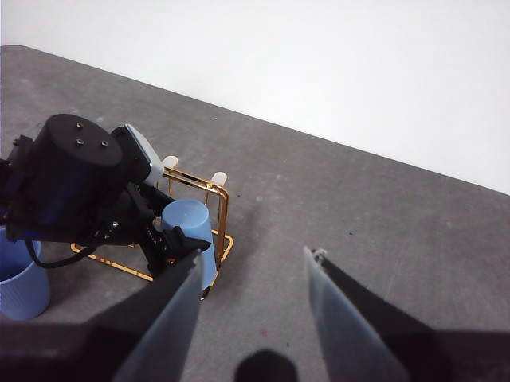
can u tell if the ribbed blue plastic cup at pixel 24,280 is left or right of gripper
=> Left
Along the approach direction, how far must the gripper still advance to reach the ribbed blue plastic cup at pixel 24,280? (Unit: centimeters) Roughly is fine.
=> 23 centimetres
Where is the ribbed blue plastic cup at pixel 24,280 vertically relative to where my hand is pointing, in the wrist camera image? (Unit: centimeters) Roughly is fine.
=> Down by 17 centimetres
